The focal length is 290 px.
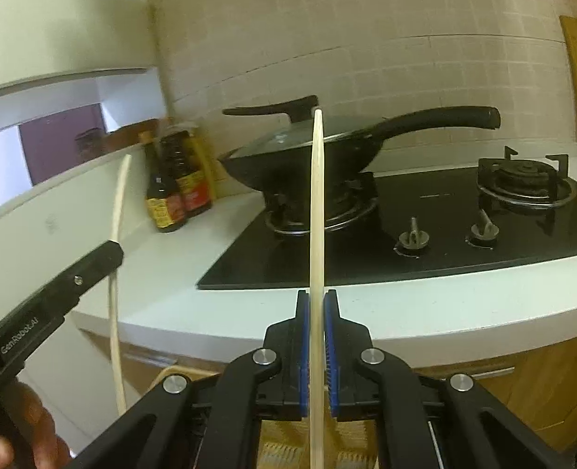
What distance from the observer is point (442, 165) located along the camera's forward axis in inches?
27.16

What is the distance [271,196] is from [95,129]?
24.49 inches

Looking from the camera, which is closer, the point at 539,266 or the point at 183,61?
the point at 539,266

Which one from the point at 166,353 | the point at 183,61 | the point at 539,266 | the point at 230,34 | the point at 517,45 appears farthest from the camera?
the point at 183,61

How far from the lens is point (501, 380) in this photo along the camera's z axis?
260 mm

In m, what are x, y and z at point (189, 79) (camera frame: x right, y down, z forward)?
(-0.327, -0.490, 0.784)

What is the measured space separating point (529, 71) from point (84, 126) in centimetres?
164.0

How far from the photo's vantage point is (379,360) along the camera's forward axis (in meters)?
0.073

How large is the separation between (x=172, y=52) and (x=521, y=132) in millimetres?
1105

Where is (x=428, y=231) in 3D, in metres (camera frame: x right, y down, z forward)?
(0.203, -0.005, 0.384)

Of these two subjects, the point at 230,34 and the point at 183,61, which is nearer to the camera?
the point at 230,34

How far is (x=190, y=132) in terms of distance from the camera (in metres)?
0.783

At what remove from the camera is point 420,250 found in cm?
34.4

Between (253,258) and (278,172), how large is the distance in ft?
0.459

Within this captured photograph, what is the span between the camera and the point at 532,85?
1.622 feet

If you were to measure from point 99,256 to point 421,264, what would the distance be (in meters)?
0.324

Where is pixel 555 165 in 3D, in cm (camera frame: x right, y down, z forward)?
(54.3, -14.4, 38.3)

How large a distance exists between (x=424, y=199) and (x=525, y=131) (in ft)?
1.555

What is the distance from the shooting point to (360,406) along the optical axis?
6.2 centimetres

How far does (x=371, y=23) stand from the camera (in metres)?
0.578

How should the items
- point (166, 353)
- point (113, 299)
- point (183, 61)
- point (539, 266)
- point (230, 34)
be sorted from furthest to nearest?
point (183, 61)
point (230, 34)
point (166, 353)
point (539, 266)
point (113, 299)

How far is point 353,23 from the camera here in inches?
23.28

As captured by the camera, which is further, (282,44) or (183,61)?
(183,61)
